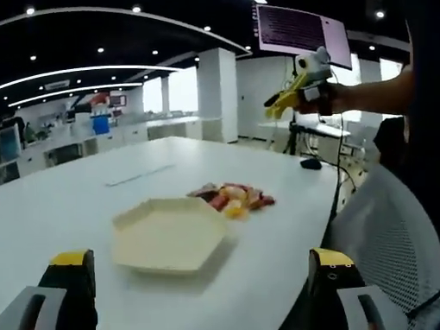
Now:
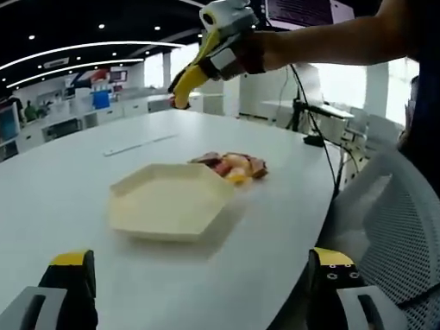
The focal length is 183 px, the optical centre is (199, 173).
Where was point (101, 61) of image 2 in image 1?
[101, 85]
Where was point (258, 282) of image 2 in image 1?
[253, 311]
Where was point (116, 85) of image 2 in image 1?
[116, 109]
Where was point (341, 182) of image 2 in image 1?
[338, 203]
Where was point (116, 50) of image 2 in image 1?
[115, 74]
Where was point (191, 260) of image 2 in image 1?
[190, 292]
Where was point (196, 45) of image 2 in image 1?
[193, 69]
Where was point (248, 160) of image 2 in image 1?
[245, 191]
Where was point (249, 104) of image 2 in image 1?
[247, 126]
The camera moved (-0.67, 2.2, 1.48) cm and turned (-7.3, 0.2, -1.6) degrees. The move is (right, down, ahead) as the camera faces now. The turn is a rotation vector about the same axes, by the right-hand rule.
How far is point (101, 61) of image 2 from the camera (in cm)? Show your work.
Match in image 1: (101, 85)
Lens distortion: too large to triangulate
Estimated depth ≈ 502.5 cm
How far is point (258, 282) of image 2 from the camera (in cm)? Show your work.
Match in image 1: (253, 311)
Lens distortion: too large to triangulate
Estimated depth ≈ 17.6 cm
